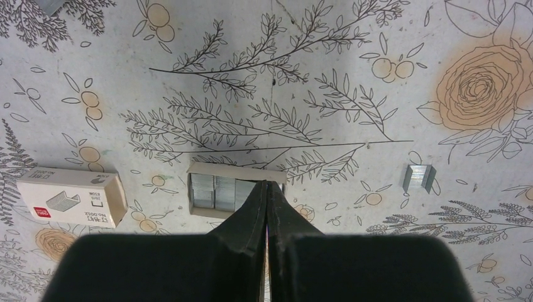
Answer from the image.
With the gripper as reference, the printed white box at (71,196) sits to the left.
